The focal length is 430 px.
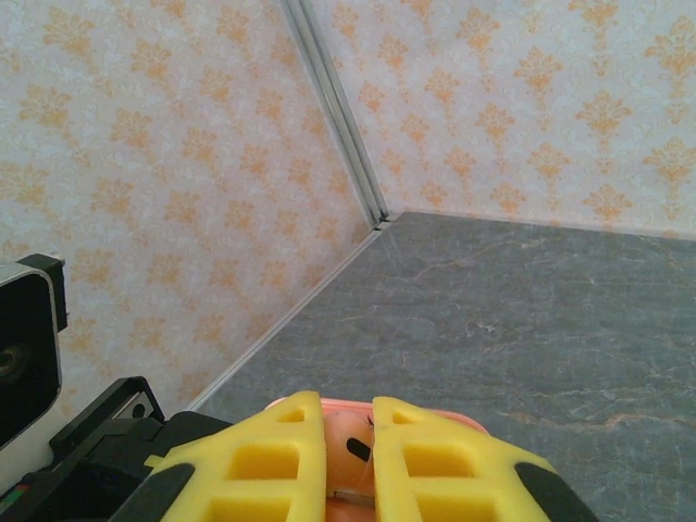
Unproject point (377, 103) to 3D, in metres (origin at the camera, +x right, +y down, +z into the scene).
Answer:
(0.044, -0.264, 0.729)

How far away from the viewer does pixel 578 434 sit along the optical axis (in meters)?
0.377

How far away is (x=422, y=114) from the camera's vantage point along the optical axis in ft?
2.238

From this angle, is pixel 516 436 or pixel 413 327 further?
pixel 413 327

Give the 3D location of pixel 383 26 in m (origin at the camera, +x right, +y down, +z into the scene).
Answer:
(0.046, -0.345, 0.631)

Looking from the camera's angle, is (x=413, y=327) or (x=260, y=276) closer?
(x=413, y=327)

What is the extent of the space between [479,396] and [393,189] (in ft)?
1.586

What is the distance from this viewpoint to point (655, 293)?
0.466 meters

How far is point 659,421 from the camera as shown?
1.183 feet

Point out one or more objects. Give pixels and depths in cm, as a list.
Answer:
- earbud [350,451]: 8.2 cm

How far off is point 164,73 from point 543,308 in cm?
58.3

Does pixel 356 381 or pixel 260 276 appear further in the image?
pixel 260 276

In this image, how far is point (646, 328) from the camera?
43.6cm

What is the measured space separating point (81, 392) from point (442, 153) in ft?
2.099

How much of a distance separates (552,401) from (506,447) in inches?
15.58

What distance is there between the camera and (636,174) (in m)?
0.520

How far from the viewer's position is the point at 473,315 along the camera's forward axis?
0.539 metres

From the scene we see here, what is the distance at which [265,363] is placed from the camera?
2.015 ft
